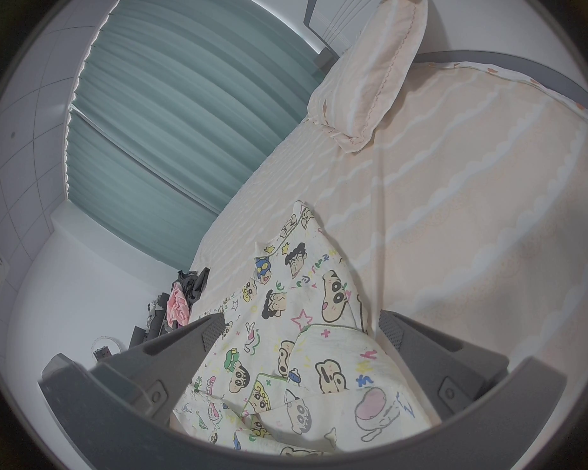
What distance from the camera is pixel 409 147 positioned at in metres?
0.189

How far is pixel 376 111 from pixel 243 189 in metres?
0.997

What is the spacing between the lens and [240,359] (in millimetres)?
212

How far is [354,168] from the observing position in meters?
0.260

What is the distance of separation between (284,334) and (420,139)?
1.049ft

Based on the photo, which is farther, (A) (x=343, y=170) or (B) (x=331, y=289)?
(A) (x=343, y=170)

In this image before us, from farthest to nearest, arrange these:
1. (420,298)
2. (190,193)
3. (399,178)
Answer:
1. (190,193)
2. (399,178)
3. (420,298)

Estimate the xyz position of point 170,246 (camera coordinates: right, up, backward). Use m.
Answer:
(-1.726, -0.160, -1.969)

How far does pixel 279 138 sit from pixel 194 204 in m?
1.123

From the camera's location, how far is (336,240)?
210 millimetres

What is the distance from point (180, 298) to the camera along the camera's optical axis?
0.660 m

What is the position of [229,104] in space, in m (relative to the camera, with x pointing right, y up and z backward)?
(-0.526, 1.048, -1.050)

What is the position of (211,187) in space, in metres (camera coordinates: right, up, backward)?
(-0.835, 0.479, -1.522)

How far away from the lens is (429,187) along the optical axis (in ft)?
0.474

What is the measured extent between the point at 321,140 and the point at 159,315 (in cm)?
279.8

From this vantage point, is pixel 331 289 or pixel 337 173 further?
pixel 337 173

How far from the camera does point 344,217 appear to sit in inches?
8.71

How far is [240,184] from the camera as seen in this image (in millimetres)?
1534

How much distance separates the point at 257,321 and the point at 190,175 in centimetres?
168.6

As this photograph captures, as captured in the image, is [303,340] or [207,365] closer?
[303,340]

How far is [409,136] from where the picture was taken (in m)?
0.195

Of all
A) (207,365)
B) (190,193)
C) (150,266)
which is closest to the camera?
(207,365)
